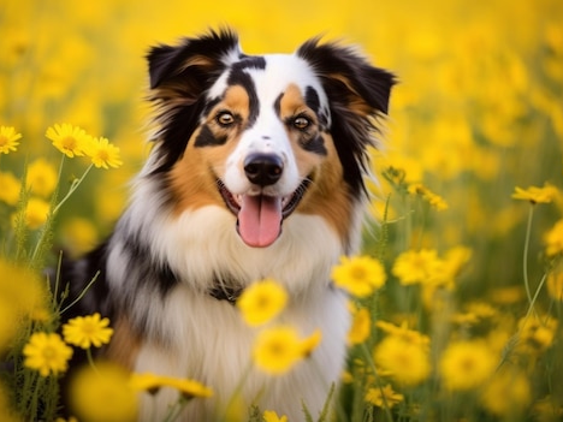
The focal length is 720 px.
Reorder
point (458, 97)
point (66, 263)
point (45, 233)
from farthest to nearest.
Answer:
1. point (458, 97)
2. point (66, 263)
3. point (45, 233)

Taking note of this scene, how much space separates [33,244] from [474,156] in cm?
327

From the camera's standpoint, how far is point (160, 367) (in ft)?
9.82

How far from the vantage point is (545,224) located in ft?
17.3

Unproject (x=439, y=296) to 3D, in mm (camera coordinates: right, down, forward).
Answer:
(750, 405, 3421)

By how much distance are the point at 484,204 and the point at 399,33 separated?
2.70 m

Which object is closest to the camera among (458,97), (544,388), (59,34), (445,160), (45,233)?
(45,233)

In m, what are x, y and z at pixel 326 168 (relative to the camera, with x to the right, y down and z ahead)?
(0.21, -0.20, 3.35)

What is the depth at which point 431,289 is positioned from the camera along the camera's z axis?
3.55 meters

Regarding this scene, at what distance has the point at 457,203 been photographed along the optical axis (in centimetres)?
527

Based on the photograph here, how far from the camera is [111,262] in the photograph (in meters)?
3.37

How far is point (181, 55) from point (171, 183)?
0.59m

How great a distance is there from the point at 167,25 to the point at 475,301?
7.26 metres

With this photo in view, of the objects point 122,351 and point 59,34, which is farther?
point 59,34

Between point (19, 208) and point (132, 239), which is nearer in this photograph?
point (19, 208)

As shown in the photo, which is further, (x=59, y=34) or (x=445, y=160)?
(x=59, y=34)

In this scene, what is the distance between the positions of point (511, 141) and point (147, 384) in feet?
14.7

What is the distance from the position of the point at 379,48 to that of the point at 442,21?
9.97 ft

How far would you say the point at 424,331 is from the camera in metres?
4.36

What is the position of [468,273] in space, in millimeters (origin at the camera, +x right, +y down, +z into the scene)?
(1231, 412, 4758)

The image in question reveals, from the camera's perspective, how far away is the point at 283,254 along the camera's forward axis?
328 cm

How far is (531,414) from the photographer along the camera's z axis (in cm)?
285

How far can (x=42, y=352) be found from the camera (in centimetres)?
211
